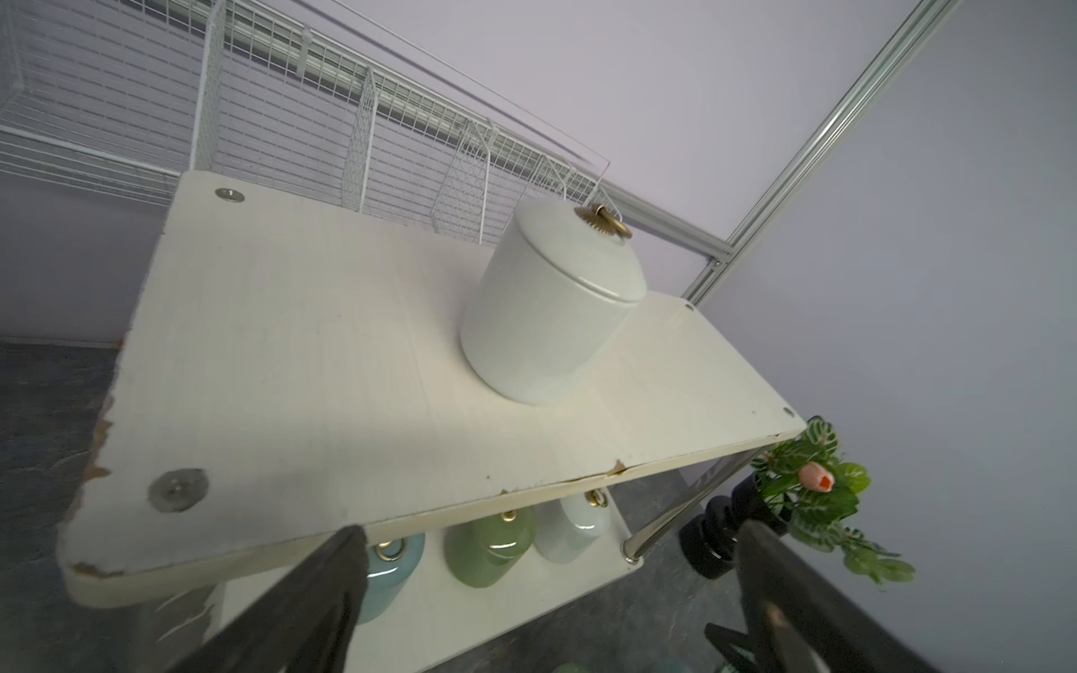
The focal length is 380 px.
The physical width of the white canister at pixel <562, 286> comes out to 7 cm.
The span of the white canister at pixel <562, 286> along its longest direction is 10 cm.
